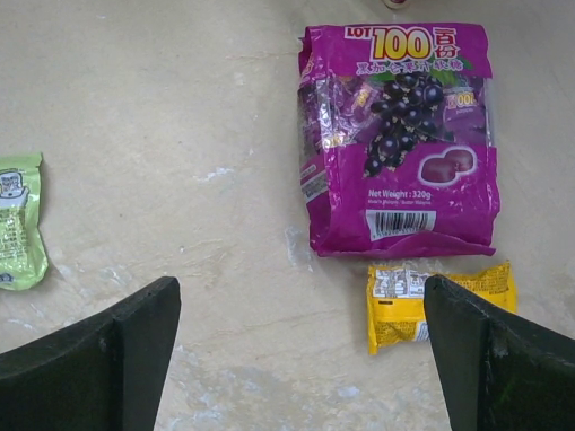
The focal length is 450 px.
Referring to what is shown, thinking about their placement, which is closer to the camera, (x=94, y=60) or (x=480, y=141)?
(x=480, y=141)

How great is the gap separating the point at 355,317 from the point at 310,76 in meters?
0.175

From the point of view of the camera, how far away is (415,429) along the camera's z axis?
0.316 metres

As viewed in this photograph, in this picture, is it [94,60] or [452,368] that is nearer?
[452,368]

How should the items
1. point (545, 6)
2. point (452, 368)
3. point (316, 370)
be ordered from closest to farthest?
point (452, 368) → point (316, 370) → point (545, 6)

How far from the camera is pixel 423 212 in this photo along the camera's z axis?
29.7 cm

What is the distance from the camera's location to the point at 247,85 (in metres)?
0.353

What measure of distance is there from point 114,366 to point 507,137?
36.3 cm

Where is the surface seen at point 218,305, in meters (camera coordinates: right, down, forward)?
(-0.050, 0.065, 0.320)

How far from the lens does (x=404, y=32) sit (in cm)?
30.9

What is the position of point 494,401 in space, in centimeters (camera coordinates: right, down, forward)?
(4.5, 4.0, 9.2)

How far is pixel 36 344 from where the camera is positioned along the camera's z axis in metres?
0.091

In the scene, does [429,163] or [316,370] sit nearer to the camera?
[429,163]

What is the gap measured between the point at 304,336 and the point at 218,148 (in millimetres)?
155

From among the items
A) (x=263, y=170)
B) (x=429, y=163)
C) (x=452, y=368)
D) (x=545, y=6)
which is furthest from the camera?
(x=545, y=6)

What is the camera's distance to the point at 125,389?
0.342 feet

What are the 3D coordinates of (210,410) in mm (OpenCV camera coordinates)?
(-54, 137, 307)

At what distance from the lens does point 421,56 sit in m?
0.304

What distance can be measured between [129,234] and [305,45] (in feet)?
0.610

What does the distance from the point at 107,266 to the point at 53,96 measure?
5.27 inches

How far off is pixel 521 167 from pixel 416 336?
0.172m

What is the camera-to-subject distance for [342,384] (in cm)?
31.8

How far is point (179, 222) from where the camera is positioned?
32.8 cm
